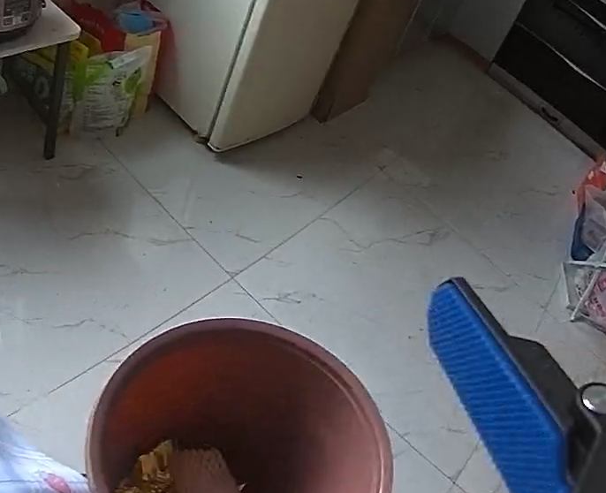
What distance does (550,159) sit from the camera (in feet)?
8.462

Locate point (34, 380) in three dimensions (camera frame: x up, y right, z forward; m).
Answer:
(-0.307, -0.547, 1.034)

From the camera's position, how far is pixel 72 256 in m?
1.265

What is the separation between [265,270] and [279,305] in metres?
0.111

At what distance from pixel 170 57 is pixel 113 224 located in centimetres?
59.3

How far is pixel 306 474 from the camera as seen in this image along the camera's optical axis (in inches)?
21.76

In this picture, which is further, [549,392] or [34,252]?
[34,252]

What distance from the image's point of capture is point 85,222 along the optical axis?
4.387 feet

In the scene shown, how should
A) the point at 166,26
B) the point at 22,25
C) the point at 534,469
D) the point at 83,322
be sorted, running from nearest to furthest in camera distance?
1. the point at 534,469
2. the point at 22,25
3. the point at 83,322
4. the point at 166,26

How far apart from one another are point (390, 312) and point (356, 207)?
0.402 meters

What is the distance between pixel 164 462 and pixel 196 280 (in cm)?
79.9

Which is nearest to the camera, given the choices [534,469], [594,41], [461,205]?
[534,469]

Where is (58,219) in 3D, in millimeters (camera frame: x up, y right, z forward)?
(55, -625, 1308)

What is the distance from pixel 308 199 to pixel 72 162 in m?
0.733

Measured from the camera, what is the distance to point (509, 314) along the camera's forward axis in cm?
173.6

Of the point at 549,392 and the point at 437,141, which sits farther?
the point at 437,141

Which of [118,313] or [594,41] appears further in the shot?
[594,41]

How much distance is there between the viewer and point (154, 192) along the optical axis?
1497 mm

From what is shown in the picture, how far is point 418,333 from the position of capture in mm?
1539

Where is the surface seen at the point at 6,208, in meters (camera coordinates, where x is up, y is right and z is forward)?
(0.074, -0.756, 1.255)

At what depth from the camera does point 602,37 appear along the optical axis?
244.0cm

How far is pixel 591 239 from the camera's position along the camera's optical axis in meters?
2.009

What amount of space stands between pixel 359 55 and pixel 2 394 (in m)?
1.570
